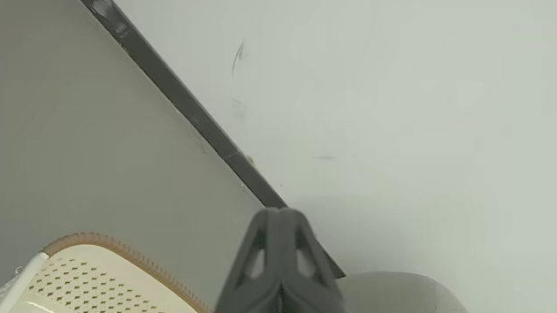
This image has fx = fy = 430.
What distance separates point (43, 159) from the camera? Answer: Point (43, 159) sits about 61.8 cm away.
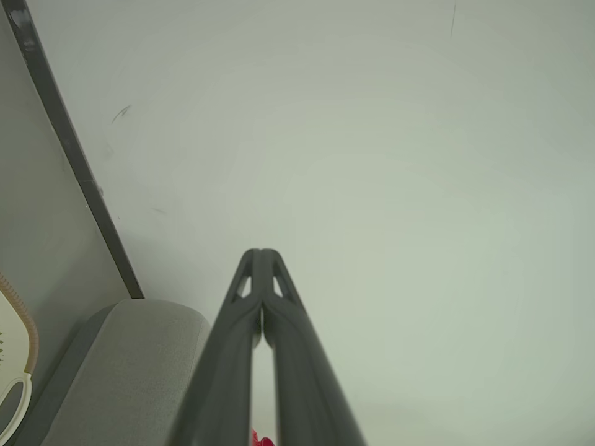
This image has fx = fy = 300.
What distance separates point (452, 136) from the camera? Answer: Point (452, 136) sits about 70.7 cm away.
